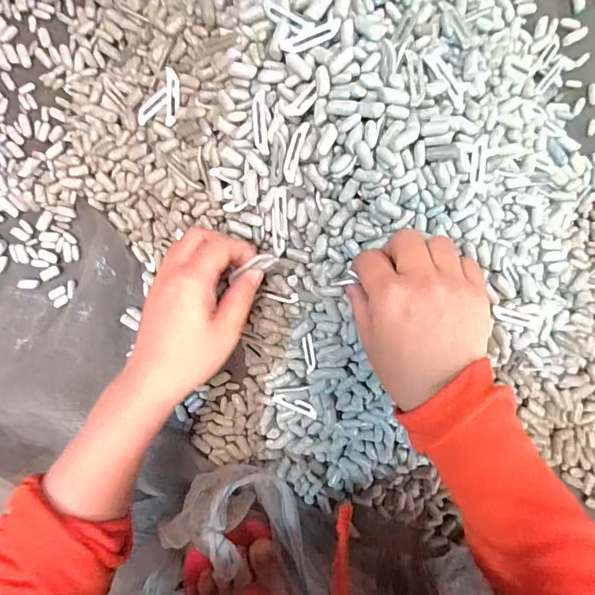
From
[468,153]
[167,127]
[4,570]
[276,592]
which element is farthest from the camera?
[276,592]

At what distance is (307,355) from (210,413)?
120 mm

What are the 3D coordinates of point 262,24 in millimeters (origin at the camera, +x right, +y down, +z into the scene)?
(-24, -185, 287)

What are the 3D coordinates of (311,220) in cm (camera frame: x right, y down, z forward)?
(1.1, -5.8, 32.2)

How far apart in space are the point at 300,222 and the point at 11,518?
259 mm

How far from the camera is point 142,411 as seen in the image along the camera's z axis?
262mm

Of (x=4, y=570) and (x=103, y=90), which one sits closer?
(x=4, y=570)

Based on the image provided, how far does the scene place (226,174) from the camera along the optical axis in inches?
12.48

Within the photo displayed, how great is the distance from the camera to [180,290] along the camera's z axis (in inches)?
10.85

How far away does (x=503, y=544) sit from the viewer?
220 mm

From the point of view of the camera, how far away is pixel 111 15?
0.369 m

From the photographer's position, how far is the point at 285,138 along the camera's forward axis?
0.291 meters

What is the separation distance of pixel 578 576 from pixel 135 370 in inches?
10.46

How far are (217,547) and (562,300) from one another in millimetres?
333

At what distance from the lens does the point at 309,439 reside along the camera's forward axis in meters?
0.380

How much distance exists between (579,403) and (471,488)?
21.3 cm

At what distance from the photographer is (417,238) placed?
27.5 centimetres

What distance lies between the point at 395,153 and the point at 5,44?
0.367m

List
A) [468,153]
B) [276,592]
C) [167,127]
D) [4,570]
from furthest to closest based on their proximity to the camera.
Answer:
[276,592]
[167,127]
[468,153]
[4,570]

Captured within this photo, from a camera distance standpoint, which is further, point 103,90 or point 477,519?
point 103,90

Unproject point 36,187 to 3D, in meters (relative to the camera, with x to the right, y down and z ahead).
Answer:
(-0.237, -0.100, 0.385)

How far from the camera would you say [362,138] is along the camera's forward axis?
275 millimetres

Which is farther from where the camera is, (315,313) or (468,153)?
(315,313)
